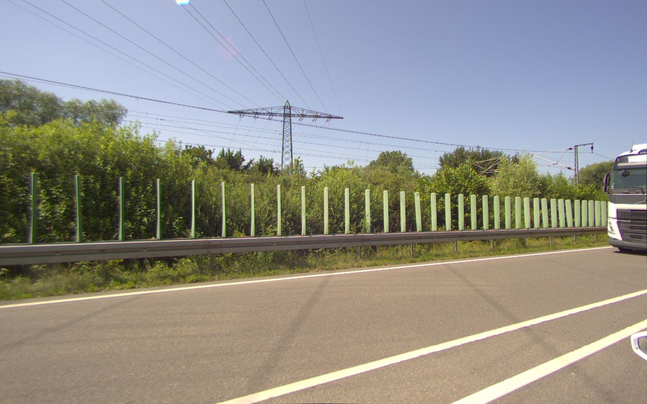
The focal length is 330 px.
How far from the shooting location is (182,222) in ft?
30.9

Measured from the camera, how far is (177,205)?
920cm

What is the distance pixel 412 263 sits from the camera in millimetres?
8576

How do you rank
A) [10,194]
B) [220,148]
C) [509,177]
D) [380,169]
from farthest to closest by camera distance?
[380,169] → [220,148] → [509,177] → [10,194]

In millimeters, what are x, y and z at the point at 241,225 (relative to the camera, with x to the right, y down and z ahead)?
(-2486, 582, 9725)

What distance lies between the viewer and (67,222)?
296 inches

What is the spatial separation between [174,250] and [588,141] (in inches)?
1586

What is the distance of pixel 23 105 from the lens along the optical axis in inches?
1457

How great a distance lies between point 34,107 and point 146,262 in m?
41.7

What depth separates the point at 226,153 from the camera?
41477 mm

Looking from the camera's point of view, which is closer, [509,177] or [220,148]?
[509,177]

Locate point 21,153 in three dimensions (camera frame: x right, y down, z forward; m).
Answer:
(-7.04, -1.14, 7.65)

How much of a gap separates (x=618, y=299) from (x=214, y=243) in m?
7.47

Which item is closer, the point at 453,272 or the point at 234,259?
the point at 453,272

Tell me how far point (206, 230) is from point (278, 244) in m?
2.72

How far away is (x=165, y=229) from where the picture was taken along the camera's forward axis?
9013 mm

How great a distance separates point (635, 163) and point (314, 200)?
39.2ft

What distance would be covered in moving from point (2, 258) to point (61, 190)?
10.9ft

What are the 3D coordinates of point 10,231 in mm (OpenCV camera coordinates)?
(-6861, 558, 7218)

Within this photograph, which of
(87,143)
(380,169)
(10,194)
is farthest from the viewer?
(380,169)

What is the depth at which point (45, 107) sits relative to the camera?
37345 millimetres

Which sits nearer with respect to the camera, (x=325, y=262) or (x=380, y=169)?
(x=325, y=262)

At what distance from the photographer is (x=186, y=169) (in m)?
10.2
